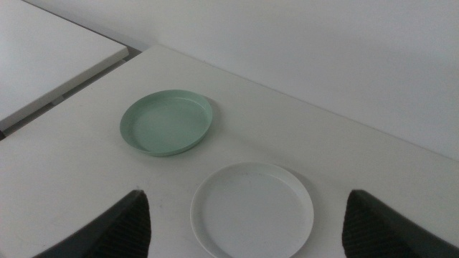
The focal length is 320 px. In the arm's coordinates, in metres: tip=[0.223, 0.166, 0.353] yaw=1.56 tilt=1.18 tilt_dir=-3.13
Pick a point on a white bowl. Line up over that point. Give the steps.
White bowl: at (252, 211)
Going straight down, the gripper lands: below the picture
Offset right in the picture ≈ 0.012 m
Offset up in the picture ≈ 0.226 m
Picture right, in the arm's axes = (cos(yaw), sin(yaw)) = (cos(1.56), sin(1.56)) = (0.011, 1.000)
Picture up, in the arm's axes = (-sin(yaw), cos(yaw)) = (-1.000, 0.011)
Move = offset right × picture right + offset up × picture up = 0.012 × (0.011, 1.000) + 0.226 × (-1.000, 0.011) = (-0.226, 0.014) m
New position = tip + move = (0.223, 0.166) + (-0.226, 0.014) = (-0.003, 0.180) m
Length of the move = √((-0.226)² + 0.014²) = 0.226 m
Lined up already (within 0.02 m)? 0.226 ≥ 0.02, so no
